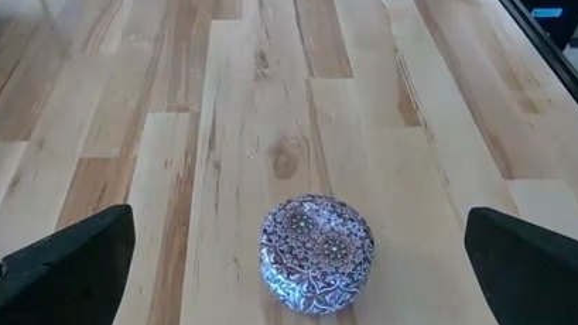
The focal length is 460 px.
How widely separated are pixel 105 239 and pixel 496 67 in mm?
431

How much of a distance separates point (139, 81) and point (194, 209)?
0.157 meters

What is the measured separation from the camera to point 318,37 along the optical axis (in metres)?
0.463

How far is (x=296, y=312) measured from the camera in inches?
10.30

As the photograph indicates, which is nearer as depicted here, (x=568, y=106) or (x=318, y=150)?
(x=318, y=150)

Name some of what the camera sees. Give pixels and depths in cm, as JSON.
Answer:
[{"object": "lilac round holder", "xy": [317, 250], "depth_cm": 24.4}]

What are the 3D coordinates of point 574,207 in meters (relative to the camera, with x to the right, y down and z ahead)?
(0.195, 0.030, 0.324)

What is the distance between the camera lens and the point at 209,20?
478 mm

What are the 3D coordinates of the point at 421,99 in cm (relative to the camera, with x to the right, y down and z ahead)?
(11.3, -5.4, 39.9)

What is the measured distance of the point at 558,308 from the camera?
0.082 meters

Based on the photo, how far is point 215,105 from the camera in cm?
38.2

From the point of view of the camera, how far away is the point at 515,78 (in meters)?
0.426

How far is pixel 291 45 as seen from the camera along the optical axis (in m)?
0.451

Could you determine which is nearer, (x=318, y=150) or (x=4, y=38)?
(x=318, y=150)

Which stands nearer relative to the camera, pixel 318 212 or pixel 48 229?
pixel 318 212

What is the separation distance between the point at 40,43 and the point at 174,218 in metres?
0.269

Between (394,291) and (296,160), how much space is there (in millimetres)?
119

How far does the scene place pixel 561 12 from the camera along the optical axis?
75.6cm
